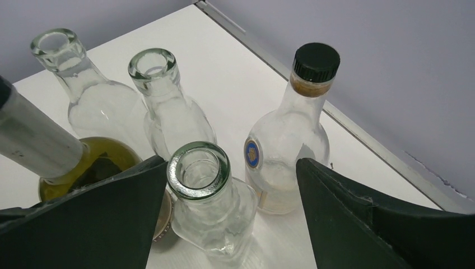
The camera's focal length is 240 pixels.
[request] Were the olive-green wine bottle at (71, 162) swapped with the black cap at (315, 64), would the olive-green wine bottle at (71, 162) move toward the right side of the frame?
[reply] yes
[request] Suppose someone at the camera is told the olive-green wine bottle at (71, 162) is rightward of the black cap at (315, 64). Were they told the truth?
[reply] no
